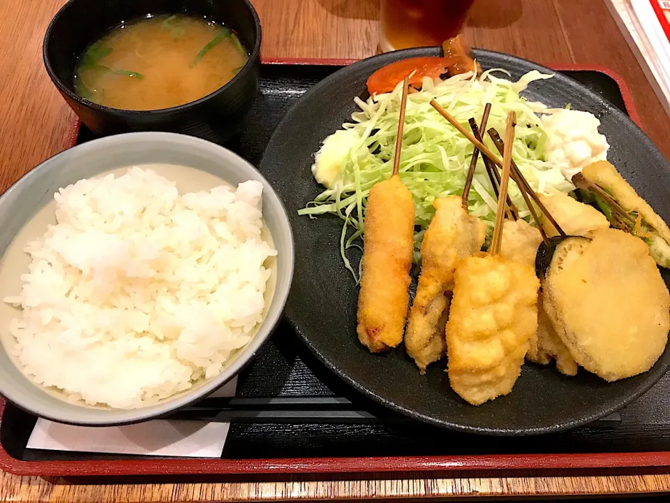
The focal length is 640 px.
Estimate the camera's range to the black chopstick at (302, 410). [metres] around 0.313 metres
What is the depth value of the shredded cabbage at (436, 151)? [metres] around 0.388 metres
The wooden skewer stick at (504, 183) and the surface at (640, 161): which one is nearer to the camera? the wooden skewer stick at (504, 183)
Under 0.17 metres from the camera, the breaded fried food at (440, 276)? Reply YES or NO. NO
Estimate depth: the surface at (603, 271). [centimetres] around 31.4 centimetres
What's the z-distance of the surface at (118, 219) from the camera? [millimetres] around 289 millimetres
